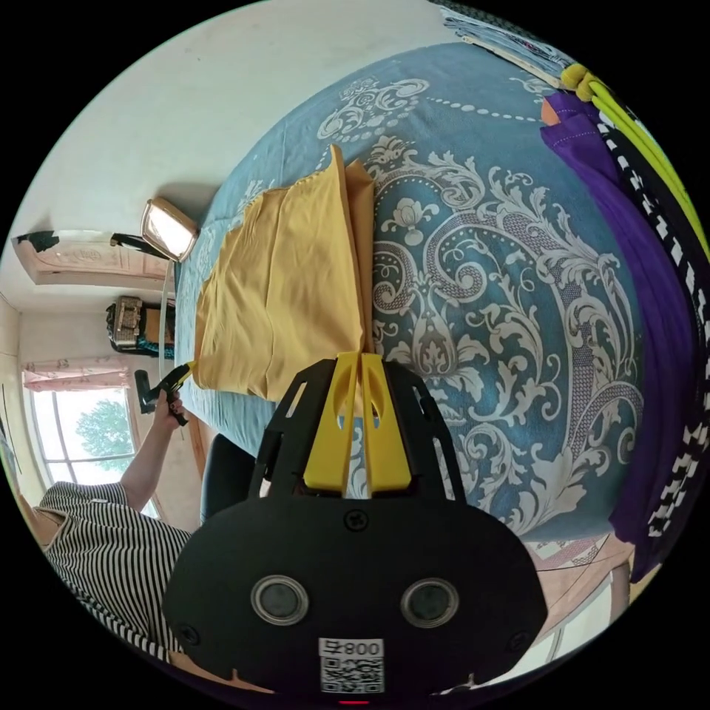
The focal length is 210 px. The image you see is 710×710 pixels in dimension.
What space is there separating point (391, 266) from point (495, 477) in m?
0.23

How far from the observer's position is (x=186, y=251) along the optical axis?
0.86 metres

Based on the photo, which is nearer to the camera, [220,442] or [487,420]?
[487,420]

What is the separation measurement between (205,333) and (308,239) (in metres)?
0.50

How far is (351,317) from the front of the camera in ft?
0.73

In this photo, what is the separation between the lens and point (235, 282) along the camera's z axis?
0.35m

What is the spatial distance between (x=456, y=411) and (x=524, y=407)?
6.0 centimetres

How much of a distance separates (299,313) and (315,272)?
59 mm

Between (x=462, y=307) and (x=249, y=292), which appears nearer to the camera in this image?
(x=462, y=307)

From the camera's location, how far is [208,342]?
0.53 metres

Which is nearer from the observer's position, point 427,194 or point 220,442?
point 427,194

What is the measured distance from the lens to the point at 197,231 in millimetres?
757

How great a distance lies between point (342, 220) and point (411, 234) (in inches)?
3.39

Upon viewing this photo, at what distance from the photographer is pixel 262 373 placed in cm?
32.8

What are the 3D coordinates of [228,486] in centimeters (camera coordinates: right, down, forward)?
(-36.9, 35.0, 46.1)

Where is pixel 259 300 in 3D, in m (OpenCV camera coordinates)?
(-0.171, -0.107, 0.326)

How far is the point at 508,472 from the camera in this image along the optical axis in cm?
13.9

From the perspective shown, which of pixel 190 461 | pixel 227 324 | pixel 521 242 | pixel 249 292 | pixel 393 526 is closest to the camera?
pixel 393 526

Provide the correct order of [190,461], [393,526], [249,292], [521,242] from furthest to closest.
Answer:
1. [190,461]
2. [249,292]
3. [521,242]
4. [393,526]

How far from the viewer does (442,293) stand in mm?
176

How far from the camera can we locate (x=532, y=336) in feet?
0.44

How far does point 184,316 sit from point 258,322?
0.88m

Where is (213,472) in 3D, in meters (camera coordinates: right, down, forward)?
(-0.424, 0.321, 0.469)
